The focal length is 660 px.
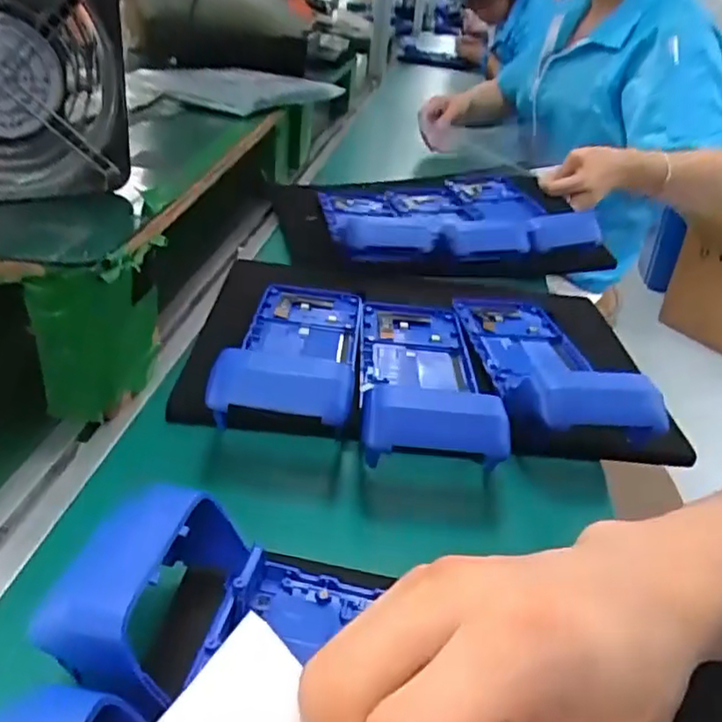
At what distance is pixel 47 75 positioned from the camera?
40.8 centimetres

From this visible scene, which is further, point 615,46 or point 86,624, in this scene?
point 615,46

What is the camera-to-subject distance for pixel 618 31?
98.8cm

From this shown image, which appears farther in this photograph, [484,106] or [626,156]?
[484,106]

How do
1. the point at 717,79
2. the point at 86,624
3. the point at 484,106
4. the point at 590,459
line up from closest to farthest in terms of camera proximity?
the point at 86,624 < the point at 590,459 < the point at 717,79 < the point at 484,106

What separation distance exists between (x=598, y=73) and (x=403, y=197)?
0.429m

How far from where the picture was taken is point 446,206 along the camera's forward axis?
0.787 metres

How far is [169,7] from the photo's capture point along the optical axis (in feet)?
3.254

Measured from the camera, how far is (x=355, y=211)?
2.505ft

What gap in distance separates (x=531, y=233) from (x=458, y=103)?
61.3cm

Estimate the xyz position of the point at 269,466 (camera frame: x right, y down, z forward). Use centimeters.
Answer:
(-5.4, 6.2, 38.9)

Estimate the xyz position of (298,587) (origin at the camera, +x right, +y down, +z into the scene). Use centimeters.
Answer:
(-2.8, 10.2, 29.9)

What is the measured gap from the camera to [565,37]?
110.9cm

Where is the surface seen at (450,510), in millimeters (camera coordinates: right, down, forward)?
(50, 85, 376)

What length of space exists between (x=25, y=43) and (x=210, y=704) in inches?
15.34

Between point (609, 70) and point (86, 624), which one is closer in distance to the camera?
point (86, 624)

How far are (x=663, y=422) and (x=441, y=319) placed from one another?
206 mm

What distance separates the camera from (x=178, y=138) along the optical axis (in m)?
0.837

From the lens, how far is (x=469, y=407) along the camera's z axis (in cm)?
36.6

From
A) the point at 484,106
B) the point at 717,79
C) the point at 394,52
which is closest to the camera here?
the point at 717,79

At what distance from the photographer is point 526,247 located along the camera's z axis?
65.5cm

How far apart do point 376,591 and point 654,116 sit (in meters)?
0.909

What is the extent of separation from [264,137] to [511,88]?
775 mm
